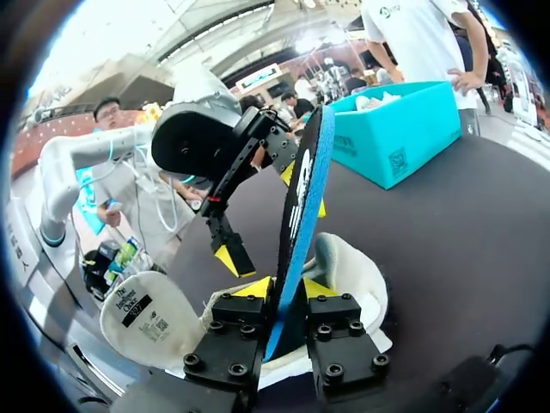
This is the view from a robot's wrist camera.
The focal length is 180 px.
how far apart pixel (333, 275) and pixel (350, 197)
Answer in mm. Just the number. 254
what's the real distance pixel (304, 292) to pixel (219, 250)
Answer in mm. Just the number. 103
Depth estimate for pixel (431, 190), please. Answer in mm. Just the number. 224
Which sits closer to the camera, pixel (406, 106) or pixel (333, 275), in this frame? pixel (333, 275)
How far off is pixel (350, 197) from whoever took this picture? Answer in mm. Just the number. 328
Please compare pixel (219, 250) and pixel (304, 292) and say which is nearer to the camera. pixel (304, 292)
How far do you reckon pixel (436, 222) is from pixel (406, 106)? Answer in mm. Just the number. 192
